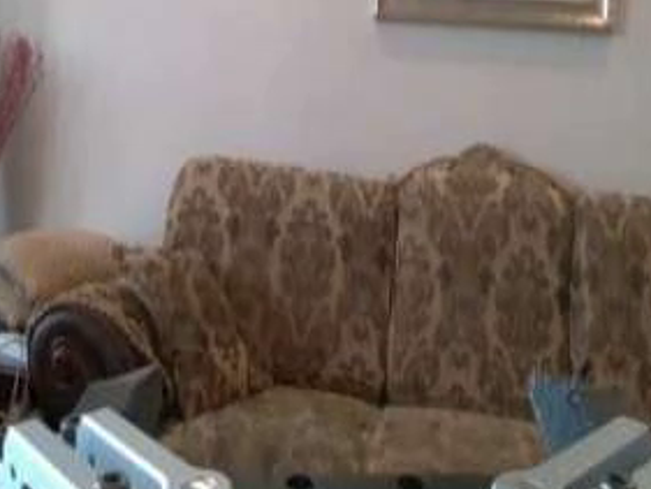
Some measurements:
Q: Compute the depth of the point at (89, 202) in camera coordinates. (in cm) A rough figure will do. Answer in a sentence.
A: Relative to the camera, the point at (89, 202) sits at a depth of 286 cm.
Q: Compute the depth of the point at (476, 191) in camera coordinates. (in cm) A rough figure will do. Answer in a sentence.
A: Relative to the camera, the point at (476, 191) sits at a depth of 240 cm.
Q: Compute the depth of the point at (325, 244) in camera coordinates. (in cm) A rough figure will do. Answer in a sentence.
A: Relative to the camera, the point at (325, 244) sits at a depth of 241 cm.
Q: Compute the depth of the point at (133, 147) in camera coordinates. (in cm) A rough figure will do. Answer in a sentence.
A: Relative to the camera, the point at (133, 147) sits at a depth of 283 cm.
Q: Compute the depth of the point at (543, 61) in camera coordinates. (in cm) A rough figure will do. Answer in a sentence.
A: Relative to the camera, the point at (543, 61) sits at a depth of 260 cm.
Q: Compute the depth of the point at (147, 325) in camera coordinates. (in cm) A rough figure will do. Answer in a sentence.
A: Relative to the camera, the point at (147, 325) sits at a depth of 204 cm.
